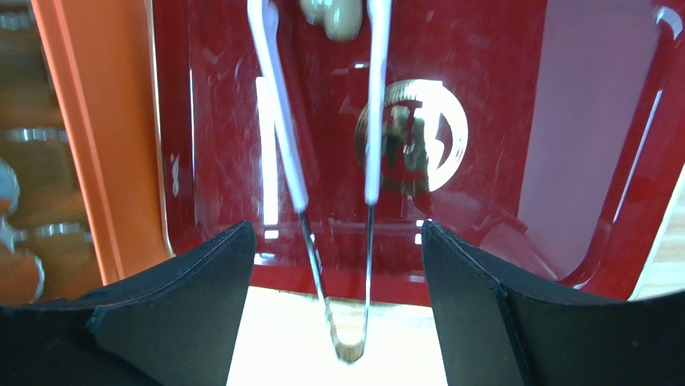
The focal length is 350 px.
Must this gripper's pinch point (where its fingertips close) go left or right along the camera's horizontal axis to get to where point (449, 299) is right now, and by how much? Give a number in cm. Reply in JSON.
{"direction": "right", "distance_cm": 3.6}

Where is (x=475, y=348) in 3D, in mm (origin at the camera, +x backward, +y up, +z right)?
(-90, -41, 36)

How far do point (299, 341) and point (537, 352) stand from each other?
17.8 centimetres

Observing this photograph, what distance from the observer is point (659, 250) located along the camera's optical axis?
18.1 centimetres

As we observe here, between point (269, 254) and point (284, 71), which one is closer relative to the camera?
point (284, 71)

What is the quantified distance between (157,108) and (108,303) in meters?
0.127

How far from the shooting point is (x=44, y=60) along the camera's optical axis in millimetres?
151

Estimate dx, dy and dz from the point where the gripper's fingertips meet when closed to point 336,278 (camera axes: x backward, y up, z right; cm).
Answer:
(-4.8, -3.2, 0.0)

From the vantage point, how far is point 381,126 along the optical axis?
6.56 inches

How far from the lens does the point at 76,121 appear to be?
4.92 inches

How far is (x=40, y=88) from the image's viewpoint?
0.154m

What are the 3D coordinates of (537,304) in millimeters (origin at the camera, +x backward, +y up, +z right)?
(-61, -20, 36)

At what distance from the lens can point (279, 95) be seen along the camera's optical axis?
0.164 meters

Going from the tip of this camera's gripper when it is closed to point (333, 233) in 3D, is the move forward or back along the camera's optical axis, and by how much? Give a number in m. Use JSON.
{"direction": "forward", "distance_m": 0.040}

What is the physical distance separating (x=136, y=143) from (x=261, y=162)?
0.191 feet

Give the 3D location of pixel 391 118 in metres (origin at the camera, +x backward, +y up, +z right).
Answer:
(-0.170, 0.036, 0.026)

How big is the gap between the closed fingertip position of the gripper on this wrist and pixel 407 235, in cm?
5.4

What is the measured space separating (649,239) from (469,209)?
0.270ft

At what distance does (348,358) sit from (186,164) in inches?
5.97

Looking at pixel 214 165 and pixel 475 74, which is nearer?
pixel 475 74

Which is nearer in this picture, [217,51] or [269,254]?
[217,51]

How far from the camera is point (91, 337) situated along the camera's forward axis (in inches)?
2.09

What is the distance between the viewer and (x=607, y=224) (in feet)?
0.583

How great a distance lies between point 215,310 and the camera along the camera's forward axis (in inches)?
4.06

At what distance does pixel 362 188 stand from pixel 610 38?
0.431 feet
